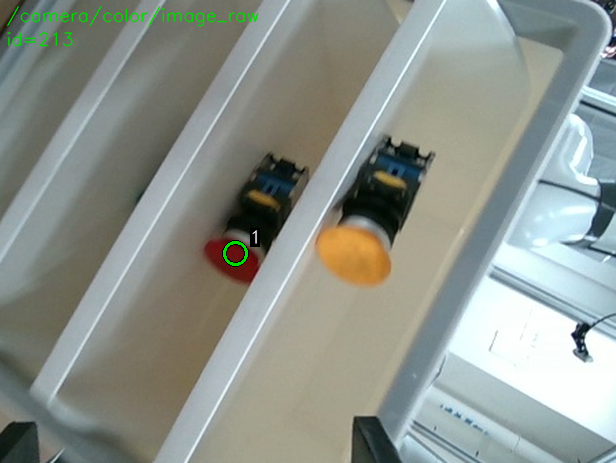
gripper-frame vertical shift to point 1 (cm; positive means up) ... 3.6
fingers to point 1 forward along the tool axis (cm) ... 14.8
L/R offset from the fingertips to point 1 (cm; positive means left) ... -1.2
